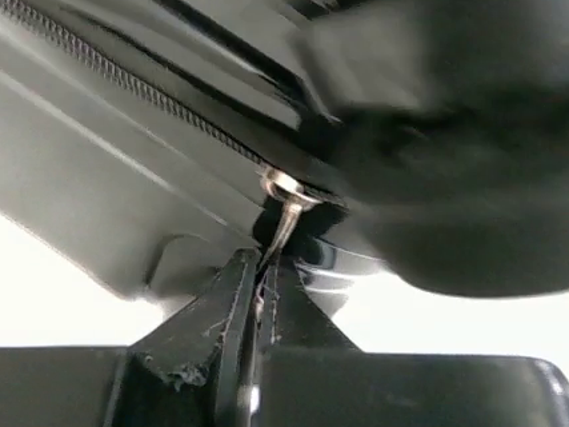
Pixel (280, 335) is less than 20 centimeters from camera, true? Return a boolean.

true

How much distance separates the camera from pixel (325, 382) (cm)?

3.2 centimeters

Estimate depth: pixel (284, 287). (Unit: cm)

11.1 centimeters

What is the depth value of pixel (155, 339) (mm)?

84 millimeters

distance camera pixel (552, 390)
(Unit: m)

0.032 meters

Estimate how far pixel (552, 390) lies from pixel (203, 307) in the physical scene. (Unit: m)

0.075 meters

